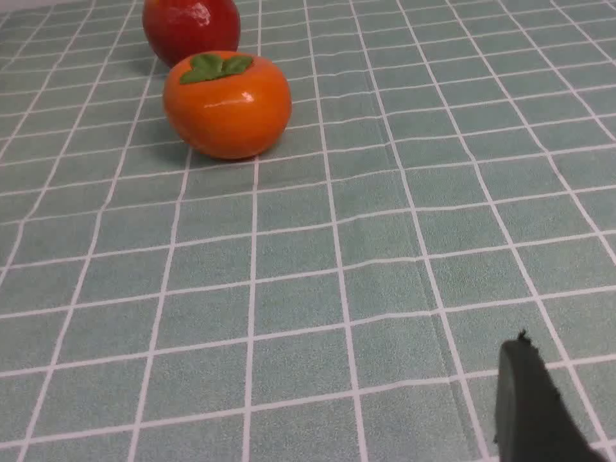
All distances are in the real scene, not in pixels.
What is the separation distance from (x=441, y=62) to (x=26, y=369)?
386 millimetres

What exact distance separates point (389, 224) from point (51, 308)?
0.634 ft

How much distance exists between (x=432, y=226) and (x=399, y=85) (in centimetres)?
18.1

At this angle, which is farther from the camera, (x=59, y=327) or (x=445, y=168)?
(x=445, y=168)

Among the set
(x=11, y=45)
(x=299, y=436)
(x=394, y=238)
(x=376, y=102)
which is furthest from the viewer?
(x=11, y=45)

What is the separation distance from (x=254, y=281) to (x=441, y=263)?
10.3 cm

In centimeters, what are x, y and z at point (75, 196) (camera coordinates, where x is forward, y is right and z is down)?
(40.9, -15.6, -2.3)

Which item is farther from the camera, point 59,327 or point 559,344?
point 59,327

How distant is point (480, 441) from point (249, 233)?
18.3cm

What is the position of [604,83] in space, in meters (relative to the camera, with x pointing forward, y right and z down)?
(0.438, 0.229, -0.114)

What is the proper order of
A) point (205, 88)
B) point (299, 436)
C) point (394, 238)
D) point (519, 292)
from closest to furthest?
point (299, 436)
point (519, 292)
point (394, 238)
point (205, 88)

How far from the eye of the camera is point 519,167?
14.62 inches

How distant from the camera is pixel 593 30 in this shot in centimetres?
51.0

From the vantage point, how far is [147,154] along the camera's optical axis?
44.1 cm

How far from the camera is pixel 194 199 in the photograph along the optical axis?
38.9 centimetres

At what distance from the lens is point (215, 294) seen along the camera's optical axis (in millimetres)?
320

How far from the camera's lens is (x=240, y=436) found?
25.2 cm

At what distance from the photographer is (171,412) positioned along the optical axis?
0.267 metres

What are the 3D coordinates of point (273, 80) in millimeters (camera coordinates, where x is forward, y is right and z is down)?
(389, -22, -99)

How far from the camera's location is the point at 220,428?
0.843 feet

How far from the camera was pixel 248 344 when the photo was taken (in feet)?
0.953

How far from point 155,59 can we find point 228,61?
0.201 meters

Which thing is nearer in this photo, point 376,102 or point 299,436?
point 299,436
